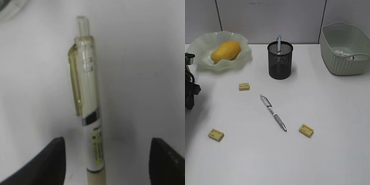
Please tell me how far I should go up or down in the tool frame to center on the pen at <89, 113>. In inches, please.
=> 0.7 inches up
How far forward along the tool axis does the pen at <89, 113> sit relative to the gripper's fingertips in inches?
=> approximately 0.6 inches
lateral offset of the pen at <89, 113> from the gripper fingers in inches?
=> 0.4 inches left
